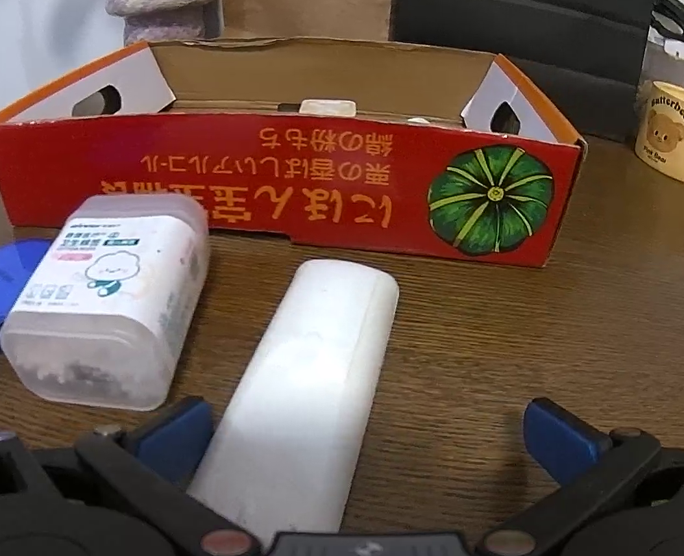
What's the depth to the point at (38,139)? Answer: about 21.9 cm
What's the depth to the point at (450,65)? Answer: about 38.6 cm
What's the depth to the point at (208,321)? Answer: about 19.9 cm
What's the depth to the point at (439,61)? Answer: about 38.5 cm
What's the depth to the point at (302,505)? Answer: about 10.9 cm
